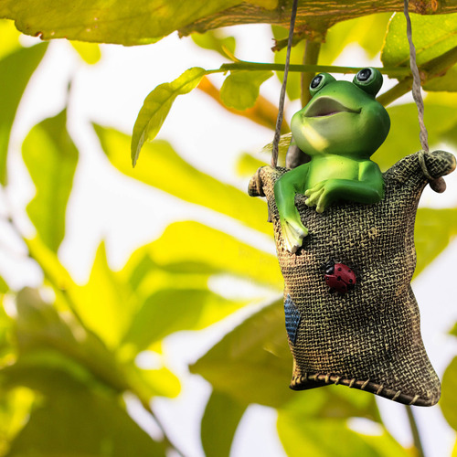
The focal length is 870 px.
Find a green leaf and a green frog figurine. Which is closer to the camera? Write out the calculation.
Green leaf: at (184, 180), depth ≈ 40.0 cm
Green frog figurine: at (334, 150), depth ≈ 23.8 cm
Depths: 23.8 < 40.0
Closer to the camera: green frog figurine
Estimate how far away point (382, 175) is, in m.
0.234
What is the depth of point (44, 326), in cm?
37.7
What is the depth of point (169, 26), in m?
0.263
